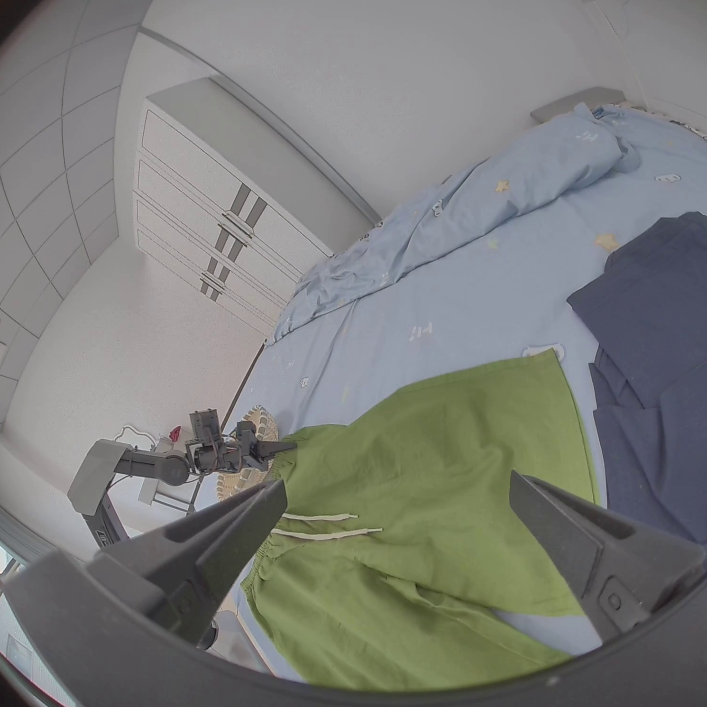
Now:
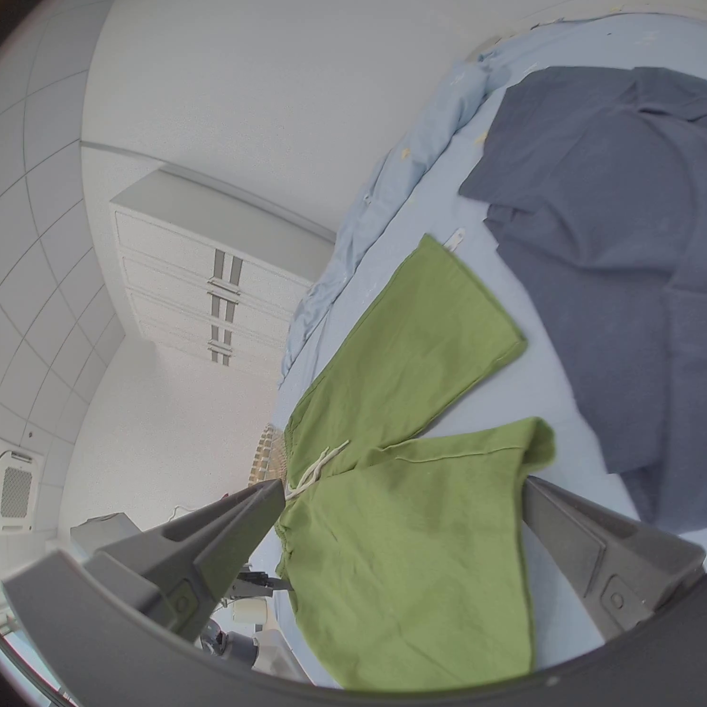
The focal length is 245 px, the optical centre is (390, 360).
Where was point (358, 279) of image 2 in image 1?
[402, 295]
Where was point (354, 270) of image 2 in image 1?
[397, 279]
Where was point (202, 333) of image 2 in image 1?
[199, 262]
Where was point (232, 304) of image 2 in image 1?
[240, 243]
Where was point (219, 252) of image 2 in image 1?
[244, 188]
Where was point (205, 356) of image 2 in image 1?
[195, 284]
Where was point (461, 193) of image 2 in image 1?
[570, 301]
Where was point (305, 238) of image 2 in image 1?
[338, 201]
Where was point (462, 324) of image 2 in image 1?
[540, 469]
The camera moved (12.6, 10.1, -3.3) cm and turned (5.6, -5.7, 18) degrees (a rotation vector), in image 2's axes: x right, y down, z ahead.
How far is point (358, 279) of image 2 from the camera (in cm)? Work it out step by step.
Match in image 1: (402, 295)
Lens distortion: small
Corrected for the turn = (402, 295) rotated by (-5.6, 5.7, -18) degrees = (409, 315)
Shift in x = 409 - 358 = 51 px
Pixels from centre = 409 - 390 = 19 px
Depth = (focal length · move right - pixels from centre · move ahead) / shift = (245 · 12.6 - 19 · (-3.3)) / 51 = (3087 - (-62.7)) / 51 = 3149.7 / 51 = 61.8 cm
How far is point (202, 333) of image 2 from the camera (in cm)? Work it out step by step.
Match in image 1: (199, 262)
Lens distortion: too large to triangulate
Depth by eye ≈ 182.9 cm
